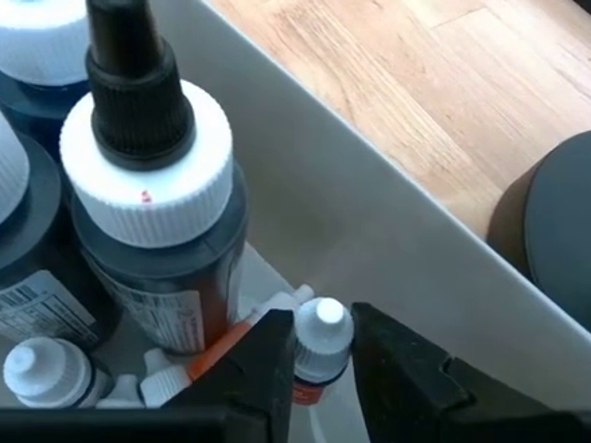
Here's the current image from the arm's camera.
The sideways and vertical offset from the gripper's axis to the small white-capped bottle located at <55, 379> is 6.6 cm left and 1.4 cm down.
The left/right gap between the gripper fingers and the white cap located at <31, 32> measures 5.6 cm left.
